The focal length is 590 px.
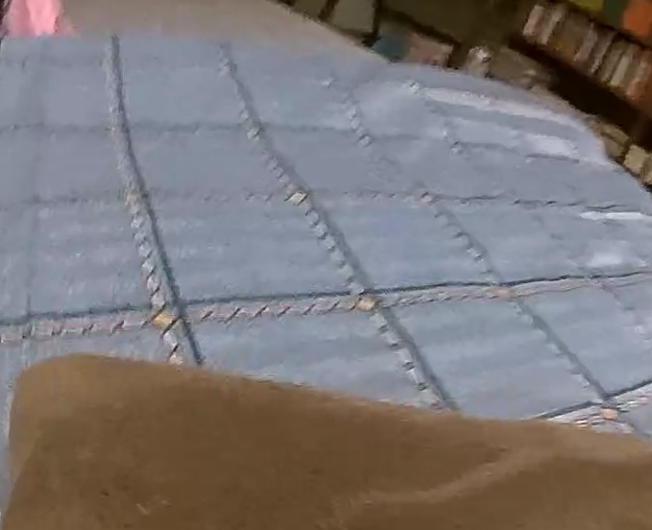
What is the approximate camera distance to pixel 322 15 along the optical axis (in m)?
3.539

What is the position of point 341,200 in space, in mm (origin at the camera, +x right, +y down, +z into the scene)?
(13, -54, 489)

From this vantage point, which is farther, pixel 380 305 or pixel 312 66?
pixel 312 66

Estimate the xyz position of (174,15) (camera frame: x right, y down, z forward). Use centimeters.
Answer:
(-45.6, -81.0, 171.3)

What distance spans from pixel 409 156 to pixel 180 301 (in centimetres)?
36.8

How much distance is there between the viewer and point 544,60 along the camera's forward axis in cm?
253.9

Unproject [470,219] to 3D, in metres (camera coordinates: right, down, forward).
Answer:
(0.132, -0.046, 0.537)

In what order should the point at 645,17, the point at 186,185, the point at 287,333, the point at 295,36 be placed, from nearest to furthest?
the point at 287,333
the point at 186,185
the point at 295,36
the point at 645,17

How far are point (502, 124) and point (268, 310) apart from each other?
23.14 inches

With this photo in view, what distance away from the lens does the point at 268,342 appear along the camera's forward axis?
31.9cm

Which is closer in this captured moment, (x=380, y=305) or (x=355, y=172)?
(x=380, y=305)

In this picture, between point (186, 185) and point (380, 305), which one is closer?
point (380, 305)

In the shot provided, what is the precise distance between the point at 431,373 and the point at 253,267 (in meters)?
0.129

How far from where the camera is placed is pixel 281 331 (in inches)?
12.96

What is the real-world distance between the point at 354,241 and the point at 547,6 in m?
2.591

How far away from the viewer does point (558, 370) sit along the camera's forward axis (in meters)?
0.380

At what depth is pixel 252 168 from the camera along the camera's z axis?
0.493 metres

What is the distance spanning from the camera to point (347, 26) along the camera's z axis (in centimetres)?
353.6

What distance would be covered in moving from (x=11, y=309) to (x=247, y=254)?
0.156 metres

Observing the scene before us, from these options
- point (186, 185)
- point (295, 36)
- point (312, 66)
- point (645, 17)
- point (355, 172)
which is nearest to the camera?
point (186, 185)

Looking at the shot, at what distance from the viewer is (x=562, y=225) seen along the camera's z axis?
1.971 ft

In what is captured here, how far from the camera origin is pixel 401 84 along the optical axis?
0.773 m

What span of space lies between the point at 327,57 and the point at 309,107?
170 millimetres
